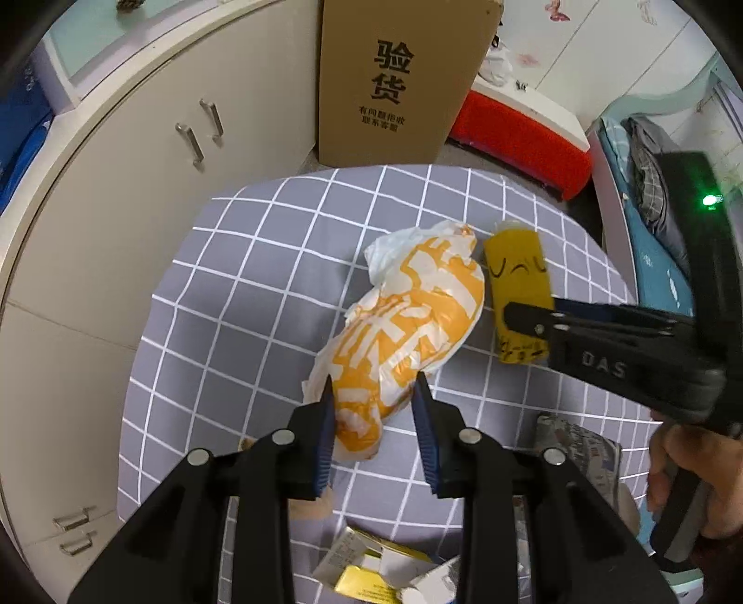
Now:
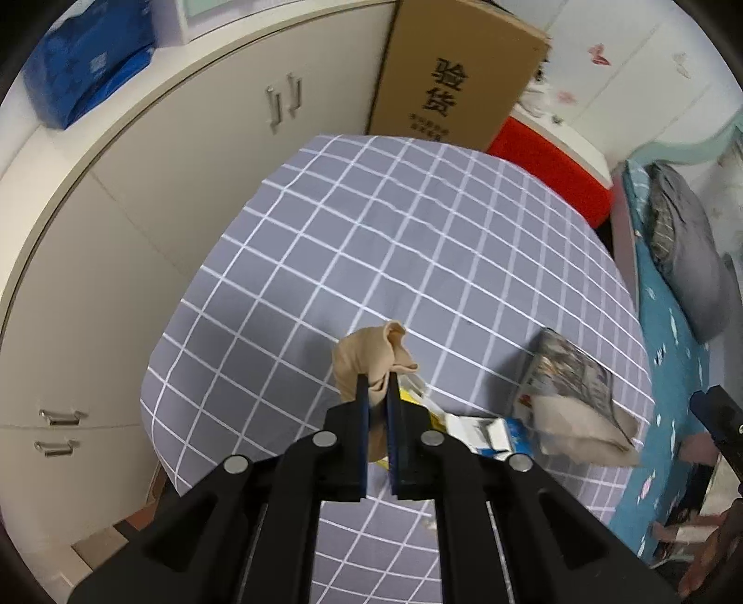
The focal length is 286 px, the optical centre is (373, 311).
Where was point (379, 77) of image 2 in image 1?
[318, 73]
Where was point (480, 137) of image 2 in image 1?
[440, 120]
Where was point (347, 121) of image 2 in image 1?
[290, 130]
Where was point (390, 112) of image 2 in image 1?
[336, 109]
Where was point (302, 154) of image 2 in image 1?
[195, 235]
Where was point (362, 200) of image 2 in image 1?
[273, 300]
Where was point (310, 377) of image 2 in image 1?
hidden
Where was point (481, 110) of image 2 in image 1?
[436, 90]
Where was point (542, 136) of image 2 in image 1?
[507, 106]
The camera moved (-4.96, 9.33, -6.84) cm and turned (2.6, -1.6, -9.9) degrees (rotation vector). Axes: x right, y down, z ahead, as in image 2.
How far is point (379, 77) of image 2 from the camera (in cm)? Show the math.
Match in image 1: (318, 73)
Lens distortion: too large to triangulate
Depth by eye ≈ 77.6 cm
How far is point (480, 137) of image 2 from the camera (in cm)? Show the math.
Match in image 1: (440, 120)
Lens distortion: too large to triangulate
Depth by eye ≈ 81.8 cm
